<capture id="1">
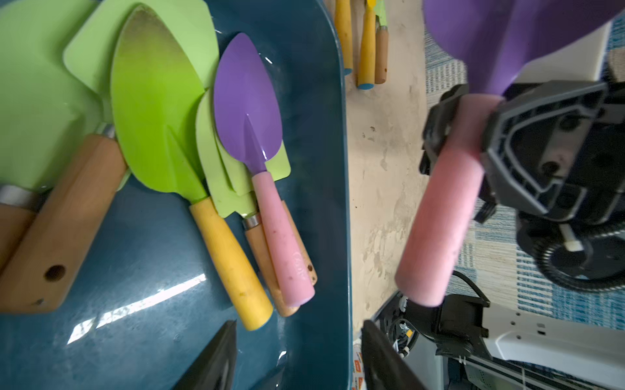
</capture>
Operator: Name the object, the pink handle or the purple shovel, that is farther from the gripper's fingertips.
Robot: purple shovel
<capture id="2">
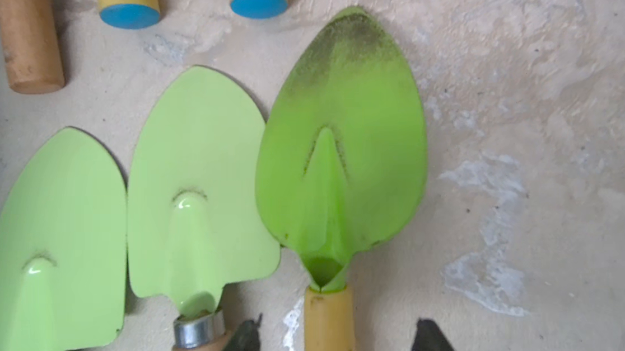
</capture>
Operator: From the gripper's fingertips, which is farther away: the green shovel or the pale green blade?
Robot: pale green blade
